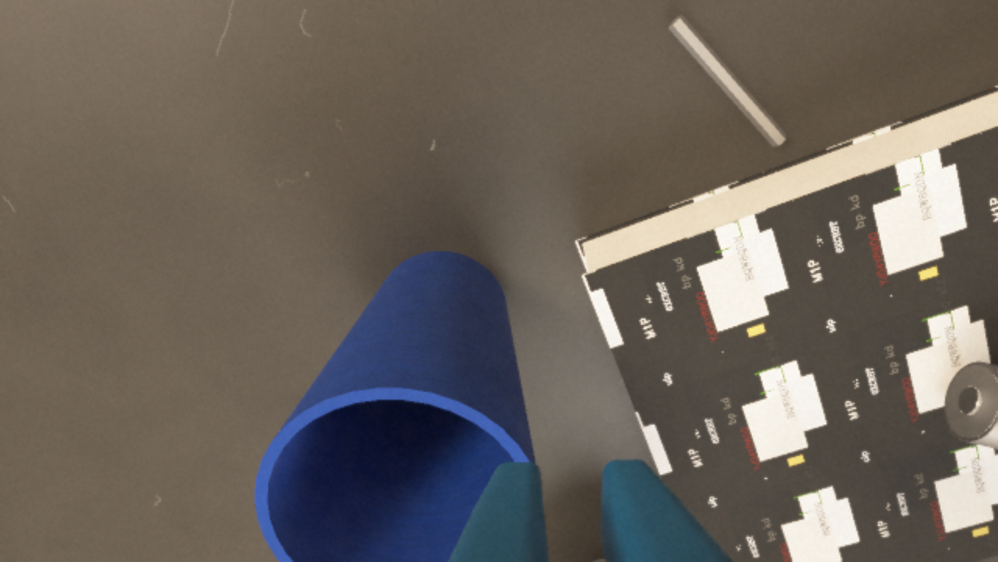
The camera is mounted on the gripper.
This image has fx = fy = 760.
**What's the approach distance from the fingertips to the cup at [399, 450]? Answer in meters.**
approx. 0.110 meters

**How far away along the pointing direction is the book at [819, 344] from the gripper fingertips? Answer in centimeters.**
approx. 12.6 centimeters

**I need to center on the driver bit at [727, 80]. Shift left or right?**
right

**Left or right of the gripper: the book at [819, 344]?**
right

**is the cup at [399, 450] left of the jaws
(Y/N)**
Y

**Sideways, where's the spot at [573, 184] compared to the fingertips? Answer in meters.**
right: 0.015 meters

